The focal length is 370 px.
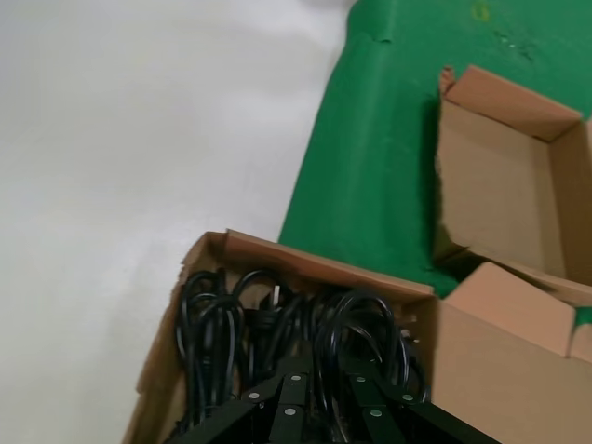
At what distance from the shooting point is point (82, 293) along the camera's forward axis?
0.289m

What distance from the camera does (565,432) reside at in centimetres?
32.1

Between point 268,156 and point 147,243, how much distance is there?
14.9 cm

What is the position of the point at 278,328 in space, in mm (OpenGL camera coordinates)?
(-13, -80, -274)

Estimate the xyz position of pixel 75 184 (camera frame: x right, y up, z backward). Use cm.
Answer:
(-19.4, 3.3, -32.1)

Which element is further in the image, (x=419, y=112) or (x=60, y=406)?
(x=419, y=112)

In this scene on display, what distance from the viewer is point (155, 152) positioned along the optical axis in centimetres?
35.4

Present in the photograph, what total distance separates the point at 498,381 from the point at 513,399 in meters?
0.022

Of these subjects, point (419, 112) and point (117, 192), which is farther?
point (419, 112)

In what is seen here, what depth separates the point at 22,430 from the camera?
24.7 cm

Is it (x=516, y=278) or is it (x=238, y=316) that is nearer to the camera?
(x=238, y=316)

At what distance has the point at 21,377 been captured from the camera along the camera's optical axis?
25.8 centimetres

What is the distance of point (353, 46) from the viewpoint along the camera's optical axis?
460 millimetres

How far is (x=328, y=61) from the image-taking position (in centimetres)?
46.6

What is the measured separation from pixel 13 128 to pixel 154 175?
0.127 meters

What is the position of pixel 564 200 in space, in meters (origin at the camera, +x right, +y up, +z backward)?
(0.341, 0.027, -0.455)

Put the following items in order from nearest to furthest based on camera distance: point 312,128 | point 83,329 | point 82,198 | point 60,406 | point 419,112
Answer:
point 60,406, point 83,329, point 82,198, point 312,128, point 419,112

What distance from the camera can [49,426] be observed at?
252 millimetres

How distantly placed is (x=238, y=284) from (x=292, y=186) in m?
0.124

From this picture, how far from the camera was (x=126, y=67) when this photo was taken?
15.02 inches

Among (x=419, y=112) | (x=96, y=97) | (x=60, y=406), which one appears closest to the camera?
(x=60, y=406)

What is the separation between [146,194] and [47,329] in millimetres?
134

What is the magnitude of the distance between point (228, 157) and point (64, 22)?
8.94 inches
